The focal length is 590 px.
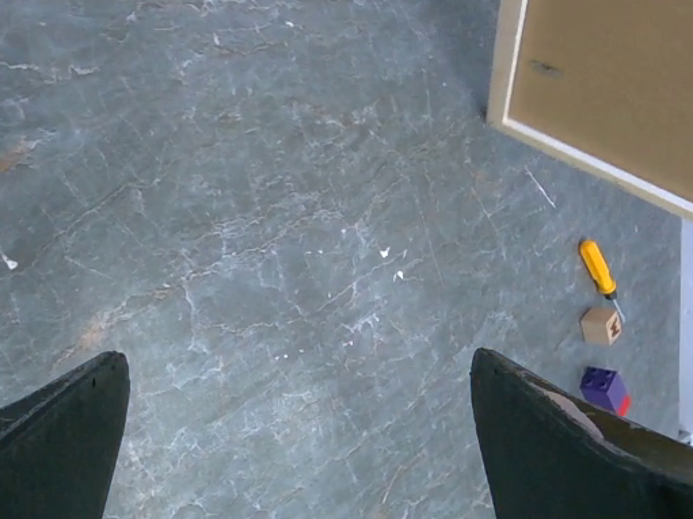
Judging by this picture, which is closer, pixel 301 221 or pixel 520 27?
pixel 301 221

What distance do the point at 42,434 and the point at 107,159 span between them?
0.819 ft

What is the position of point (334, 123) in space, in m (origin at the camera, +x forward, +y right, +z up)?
(0.421, -0.010, 0.096)

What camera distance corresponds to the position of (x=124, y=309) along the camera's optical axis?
1.057 feet

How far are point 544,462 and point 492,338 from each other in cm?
47.5

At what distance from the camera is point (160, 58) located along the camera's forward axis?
13.15 inches

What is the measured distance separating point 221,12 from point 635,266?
621mm

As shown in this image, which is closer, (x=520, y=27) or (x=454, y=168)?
(x=520, y=27)

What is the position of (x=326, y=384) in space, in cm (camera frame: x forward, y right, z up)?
(42.5, -1.6, -9.1)

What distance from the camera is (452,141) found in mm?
512

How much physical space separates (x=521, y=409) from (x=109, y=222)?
266 millimetres

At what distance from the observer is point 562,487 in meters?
0.096

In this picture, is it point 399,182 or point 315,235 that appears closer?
point 315,235

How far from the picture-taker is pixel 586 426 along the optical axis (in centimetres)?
9.4

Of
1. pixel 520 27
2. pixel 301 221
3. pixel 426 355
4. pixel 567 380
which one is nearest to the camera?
pixel 301 221

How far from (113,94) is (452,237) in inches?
11.97

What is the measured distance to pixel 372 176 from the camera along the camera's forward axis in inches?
17.62

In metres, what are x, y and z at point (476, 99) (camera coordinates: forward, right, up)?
(0.532, 0.113, 0.140)

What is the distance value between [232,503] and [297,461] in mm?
56

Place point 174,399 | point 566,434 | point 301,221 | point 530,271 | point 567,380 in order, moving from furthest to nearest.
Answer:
point 567,380
point 530,271
point 301,221
point 174,399
point 566,434

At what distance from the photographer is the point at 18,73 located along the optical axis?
283 mm

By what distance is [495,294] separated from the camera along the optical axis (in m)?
0.564

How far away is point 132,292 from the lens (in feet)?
1.067
